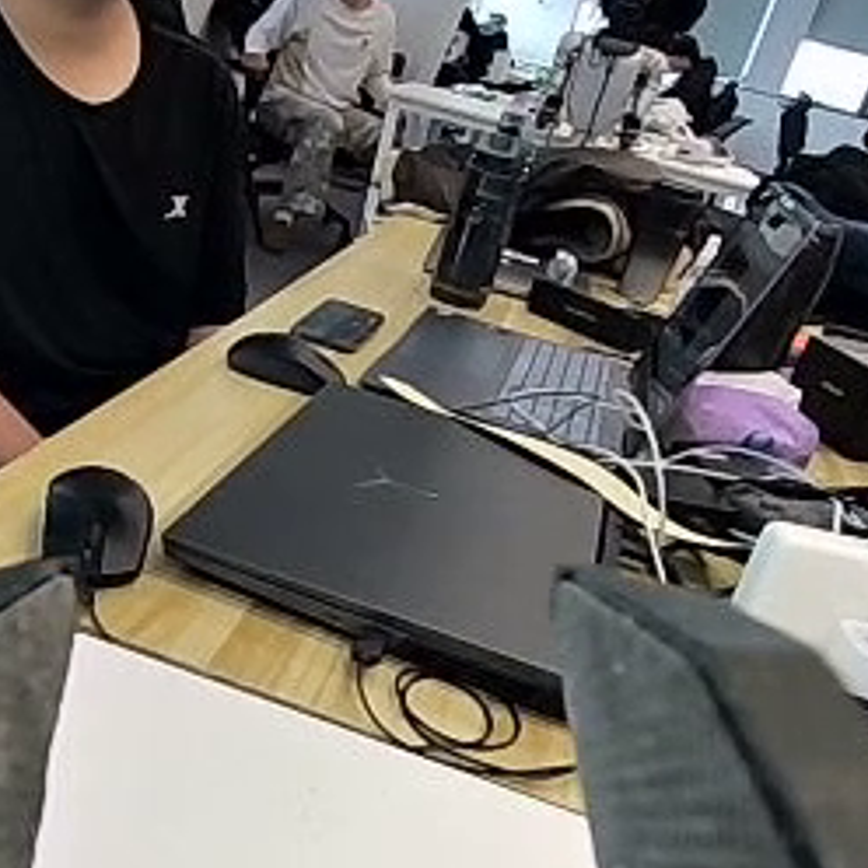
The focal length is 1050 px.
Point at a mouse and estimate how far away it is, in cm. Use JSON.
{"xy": [274, 358], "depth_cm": 92.9}
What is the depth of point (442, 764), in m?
0.488
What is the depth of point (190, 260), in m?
1.124
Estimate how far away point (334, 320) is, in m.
1.123
